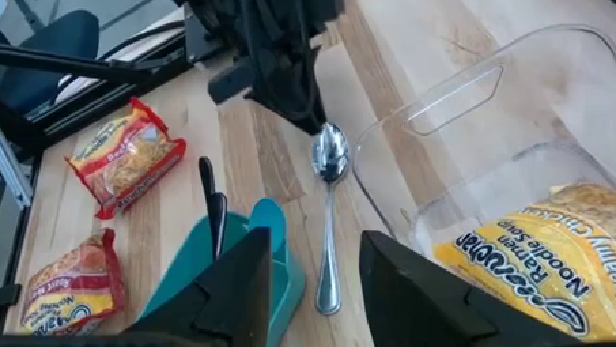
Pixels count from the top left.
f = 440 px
If I'm looking through this camera, how far away is the point at (15, 75) (cm)? Leave out the unit.
Answer: 162.8
If I'm looking through this camera, how far away is the yellow noodle packet at (560, 259) (cm)? Leave out the unit.
Answer: 24.3
If I'm looking through this camera, how far away is the point at (601, 14) (cm)? Leave out the unit.
Answer: 40.6
If I'm looking through this camera, how far away is the point at (139, 170) (cm)? Leave out the unit.
Answer: 50.4
If I'm looking through this camera, how far away is the point at (495, 10) (cm)? Leave out the unit.
Answer: 45.9
